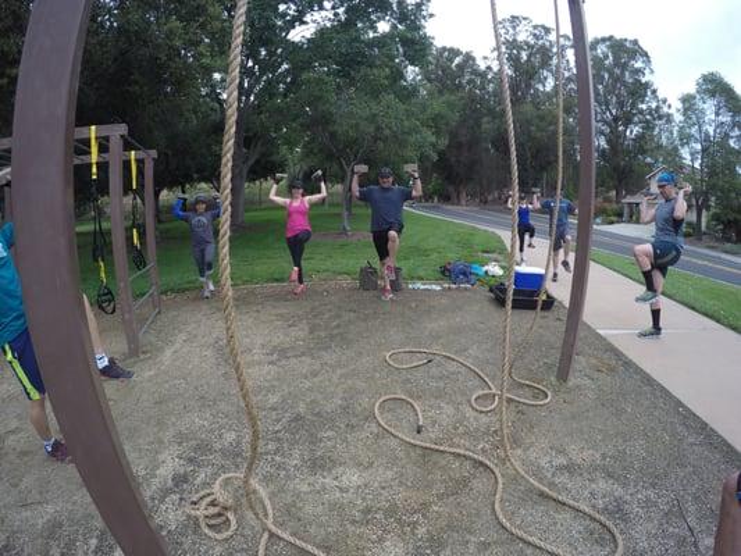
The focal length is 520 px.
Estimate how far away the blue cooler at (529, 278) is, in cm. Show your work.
Edge pixels: (513, 277), (544, 277)
Physical span ≈ 38.2 cm
Span in the image = 544 - 513 = 31 px
Distance = focal length · physical span / span in the image = 520 · 38.2 / 31 = 640.8 cm
